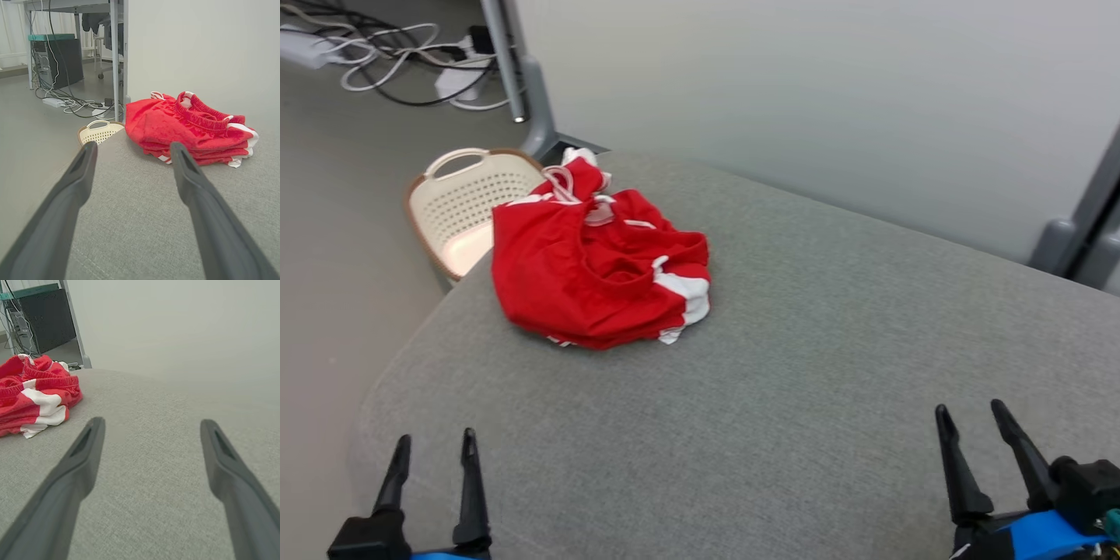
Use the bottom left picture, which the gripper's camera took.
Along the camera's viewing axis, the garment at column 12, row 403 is 353 mm out.
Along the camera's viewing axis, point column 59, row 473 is 79 mm out.
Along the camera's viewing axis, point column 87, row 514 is 234 mm out.
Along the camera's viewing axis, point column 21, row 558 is 57 mm out.
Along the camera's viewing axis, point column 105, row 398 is 442 mm out.
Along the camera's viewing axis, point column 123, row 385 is 497 mm out.
